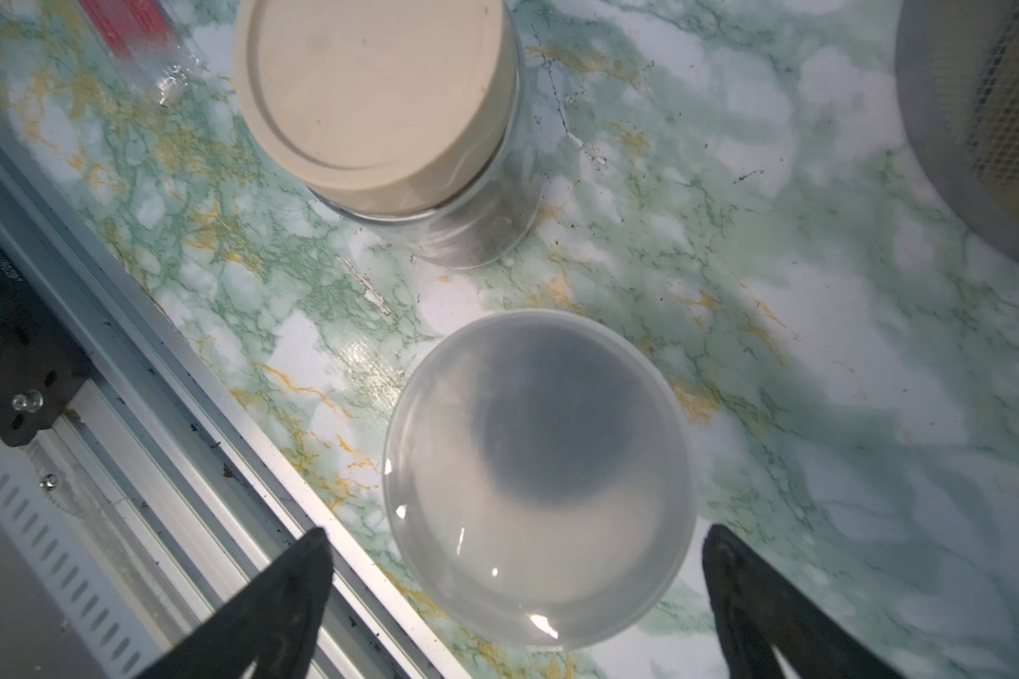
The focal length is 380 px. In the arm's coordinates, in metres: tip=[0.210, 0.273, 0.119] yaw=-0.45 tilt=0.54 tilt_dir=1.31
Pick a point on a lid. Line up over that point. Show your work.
Lid: at (377, 86)
Where the gripper would land: (511, 532)
Offset right in the image: about -0.037 m
Offset up in the image: about 0.116 m
Image right, in the arm's axes = (cos(yaw), sin(yaw)) = (cos(-0.45), sin(-0.45)) = (0.900, -0.435)
Image up, in the arm's axes = (-sin(yaw), cos(yaw)) = (0.435, 0.900)
Move = offset right * image right + offset up * image up = -0.037 * (0.900, -0.435) + 0.116 * (0.435, 0.900) = (0.017, 0.120) m
New position = tip + move = (0.210, 0.273) + (0.017, 0.120) = (0.227, 0.393) m
Distance to move = sqrt(0.017^2 + 0.120^2) = 0.121 m
Lined up already (within 0.02 m)? 0.121 >= 0.02, so no
